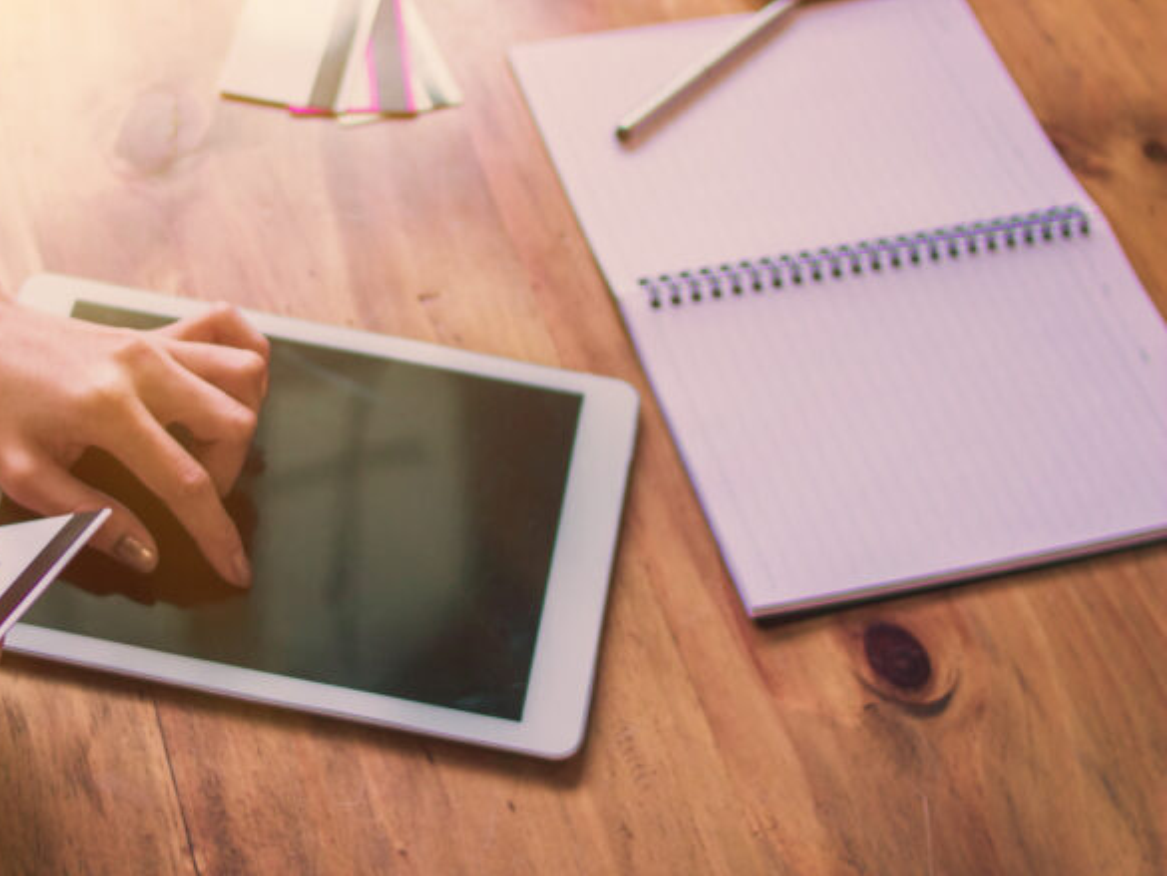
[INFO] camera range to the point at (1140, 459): 49.4 centimetres.
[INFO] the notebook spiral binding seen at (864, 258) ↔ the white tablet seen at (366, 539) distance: 19.9 centimetres.
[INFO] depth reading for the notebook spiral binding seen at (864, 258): 52.9 centimetres.
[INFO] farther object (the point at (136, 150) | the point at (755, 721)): The point at (136, 150).
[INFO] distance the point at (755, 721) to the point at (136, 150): 28.2 centimetres.
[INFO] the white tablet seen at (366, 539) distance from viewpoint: 47.3 centimetres.
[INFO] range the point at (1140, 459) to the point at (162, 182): 33.6 centimetres.
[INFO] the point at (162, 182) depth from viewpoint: 54.0 centimetres.
